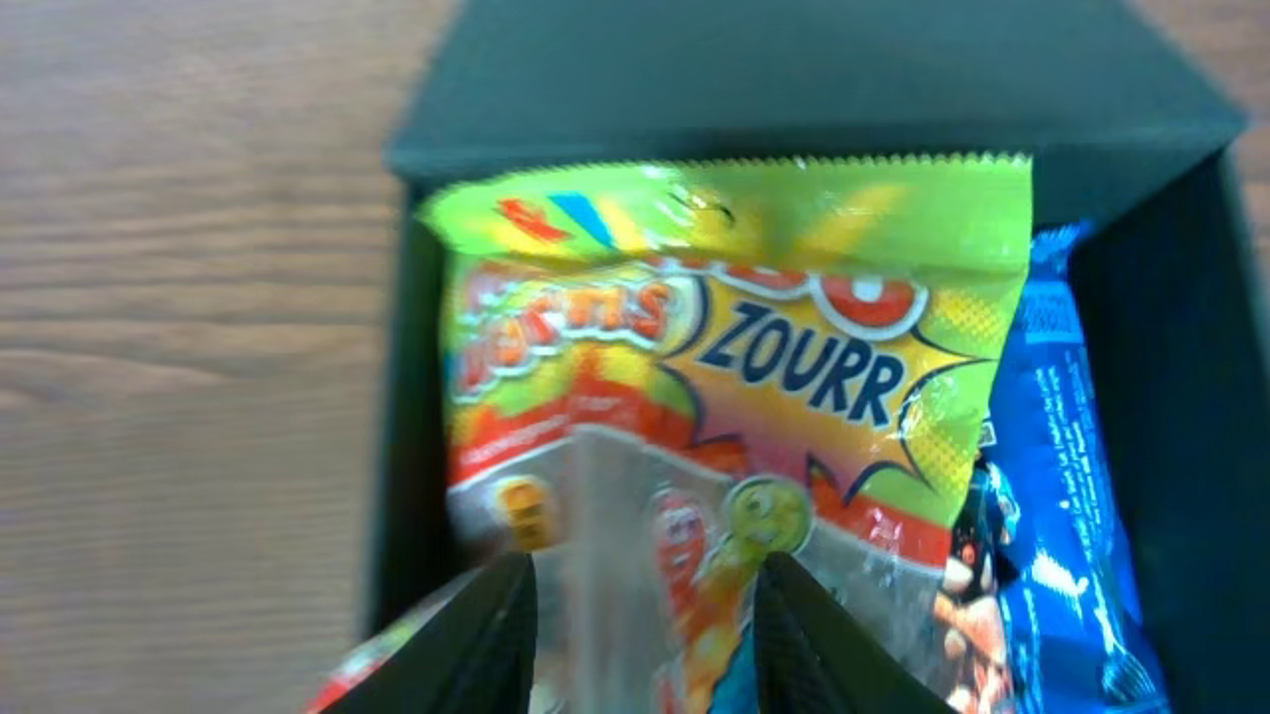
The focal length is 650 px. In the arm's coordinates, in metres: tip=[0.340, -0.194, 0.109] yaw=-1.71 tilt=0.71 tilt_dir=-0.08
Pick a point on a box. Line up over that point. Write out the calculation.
Box: at (747, 80)
Going straight down, the gripper lands at: (654, 553)
Gap right in the image ≈ 0.024 m
Gap up in the image ≈ 0.115 m
Image right, in the arm's axes = (cos(yaw), sin(yaw)) = (cos(-1.71), sin(-1.71)) = (-0.139, -0.990)
Image up, in the arm's axes = (-sin(yaw), cos(yaw)) = (0.990, -0.139)
Move = gap right · image right + gap up · image up = 0.024 · (-0.139, -0.990) + 0.115 · (0.990, -0.139) = (0.111, -0.040) m
Target = tip + move = (0.340, -0.194) + (0.111, -0.040) = (0.451, -0.234) m
Distance to move = √(0.111² + (-0.040)²) = 0.118 m
Lined up before moving (within 0.02 m)? 0.118 ≥ 0.02, so no
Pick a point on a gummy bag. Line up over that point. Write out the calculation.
Gummy bag: at (725, 320)
Going straight down, the gripper lands at: (654, 553)
Gap right in the image ≈ 0.017 m
Gap up in the image ≈ 0.051 m
Image right, in the arm's axes = (cos(yaw), sin(yaw)) = (cos(-1.71), sin(-1.71)) = (-0.139, -0.990)
Image up, in the arm's axes = (-sin(yaw), cos(yaw)) = (0.990, -0.139)
Move = gap right · image right + gap up · image up = 0.017 · (-0.139, -0.990) + 0.051 · (0.990, -0.139) = (0.048, -0.024) m
Target = tip + move = (0.340, -0.194) + (0.048, -0.024) = (0.388, -0.218) m
Distance to move = √(0.048² + (-0.024)²) = 0.054 m
Lined up before moving (within 0.02 m)? 0.054 ≥ 0.02, so no
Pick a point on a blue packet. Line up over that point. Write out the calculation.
Blue packet: at (1082, 657)
Going straight down, the gripper lands at: (654, 553)
Gap right in the image ≈ 0.102 m
Gap up in the image ≈ -0.021 m
Image right, in the arm's axes = (cos(yaw), sin(yaw)) = (cos(-1.71), sin(-1.71)) = (-0.139, -0.990)
Image up, in the arm's axes = (-sin(yaw), cos(yaw)) = (0.990, -0.139)
Move = gap right · image right + gap up · image up = 0.102 · (-0.139, -0.990) + (-0.021) · (0.990, -0.139) = (-0.035, -0.098) m
Target = tip + move = (0.340, -0.194) + (-0.035, -0.098) = (0.305, -0.292) m
Distance to move = √((-0.035)² + (-0.098)²) = 0.104 m
Lined up before moving (within 0.02 m)? 0.104 ≥ 0.02, so no
